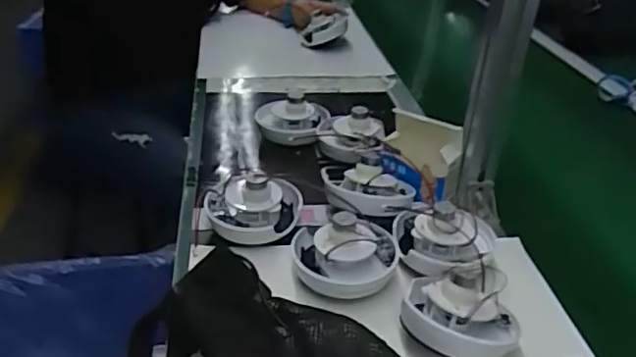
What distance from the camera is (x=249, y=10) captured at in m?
1.170

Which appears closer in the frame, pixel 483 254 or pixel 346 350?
pixel 346 350

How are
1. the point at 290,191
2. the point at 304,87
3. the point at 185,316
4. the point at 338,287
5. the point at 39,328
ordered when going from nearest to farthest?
the point at 185,316
the point at 338,287
the point at 290,191
the point at 39,328
the point at 304,87

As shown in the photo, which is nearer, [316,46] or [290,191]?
[290,191]

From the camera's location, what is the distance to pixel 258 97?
3.018 ft

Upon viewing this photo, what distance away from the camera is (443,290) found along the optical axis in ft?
1.681

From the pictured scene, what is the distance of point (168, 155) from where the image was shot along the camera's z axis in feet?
3.713

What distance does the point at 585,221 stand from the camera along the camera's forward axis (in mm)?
793

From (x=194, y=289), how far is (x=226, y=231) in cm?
14.5

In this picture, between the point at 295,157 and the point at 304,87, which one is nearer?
the point at 295,157

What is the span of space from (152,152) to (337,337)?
0.766m

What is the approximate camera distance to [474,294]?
507 mm

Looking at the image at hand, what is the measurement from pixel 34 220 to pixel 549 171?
3.988 feet

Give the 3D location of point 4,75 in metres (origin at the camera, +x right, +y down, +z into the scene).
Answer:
(-0.636, -0.210, 1.199)

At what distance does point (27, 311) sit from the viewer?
0.787 m

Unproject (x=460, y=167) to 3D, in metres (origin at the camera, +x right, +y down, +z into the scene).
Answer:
(0.167, -0.013, 0.690)

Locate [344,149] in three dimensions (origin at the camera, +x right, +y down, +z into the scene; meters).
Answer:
(0.033, -0.037, 0.750)

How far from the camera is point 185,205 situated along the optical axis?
0.698 metres

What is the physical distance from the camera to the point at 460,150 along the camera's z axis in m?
0.689

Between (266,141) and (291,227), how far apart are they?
20.7 cm

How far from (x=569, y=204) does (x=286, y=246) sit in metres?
0.393

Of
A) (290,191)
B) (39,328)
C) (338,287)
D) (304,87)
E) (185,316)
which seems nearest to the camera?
(185,316)

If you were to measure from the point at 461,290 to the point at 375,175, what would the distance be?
0.617 ft
